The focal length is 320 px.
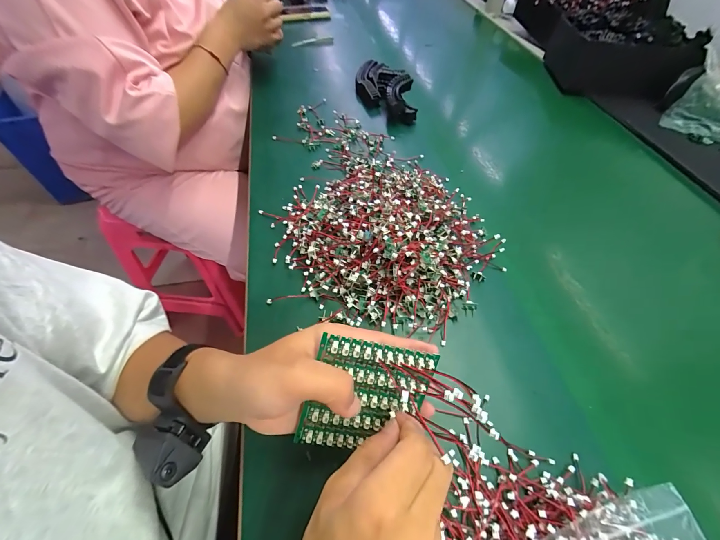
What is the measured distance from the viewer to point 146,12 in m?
0.47

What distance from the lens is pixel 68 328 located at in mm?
243

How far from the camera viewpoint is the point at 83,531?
0.22 metres

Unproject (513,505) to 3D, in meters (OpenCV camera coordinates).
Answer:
(0.114, 0.174, 0.234)

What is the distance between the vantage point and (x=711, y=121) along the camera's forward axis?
595mm

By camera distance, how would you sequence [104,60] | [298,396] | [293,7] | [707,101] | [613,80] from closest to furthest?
[298,396], [104,60], [707,101], [613,80], [293,7]

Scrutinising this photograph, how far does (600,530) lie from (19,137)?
1972mm

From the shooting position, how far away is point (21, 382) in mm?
191

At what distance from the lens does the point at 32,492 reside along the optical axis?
0.649ft

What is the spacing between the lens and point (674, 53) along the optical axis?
0.64 metres

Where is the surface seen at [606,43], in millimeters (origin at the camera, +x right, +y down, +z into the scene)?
(505, -466, 650)

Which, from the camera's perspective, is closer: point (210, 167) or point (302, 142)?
point (302, 142)

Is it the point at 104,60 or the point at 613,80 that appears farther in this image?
the point at 613,80

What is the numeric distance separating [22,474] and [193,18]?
668 mm

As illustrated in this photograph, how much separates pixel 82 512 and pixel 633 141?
106.2 cm

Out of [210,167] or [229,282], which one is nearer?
[210,167]

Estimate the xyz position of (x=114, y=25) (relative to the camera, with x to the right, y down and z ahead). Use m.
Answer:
(-0.344, -0.342, 0.442)

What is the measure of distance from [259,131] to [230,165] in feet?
0.56

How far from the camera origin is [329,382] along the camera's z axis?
19.3 cm

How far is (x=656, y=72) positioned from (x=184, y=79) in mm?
953

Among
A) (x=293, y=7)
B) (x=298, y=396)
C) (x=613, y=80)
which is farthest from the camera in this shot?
(x=293, y=7)

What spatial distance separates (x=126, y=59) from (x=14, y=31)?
12.3 cm

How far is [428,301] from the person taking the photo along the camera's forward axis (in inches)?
13.44
